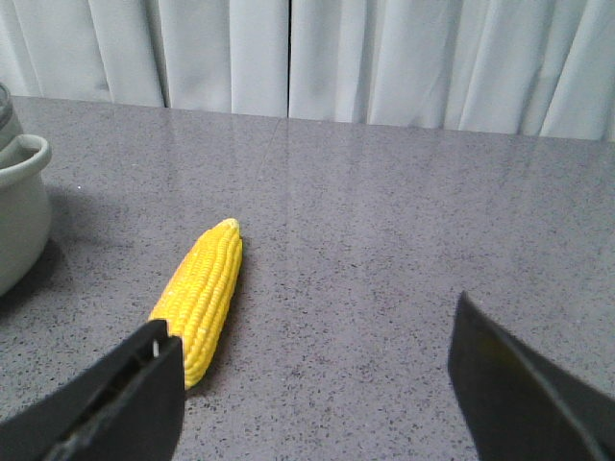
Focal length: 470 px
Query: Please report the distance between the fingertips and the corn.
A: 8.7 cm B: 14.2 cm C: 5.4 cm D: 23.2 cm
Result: D
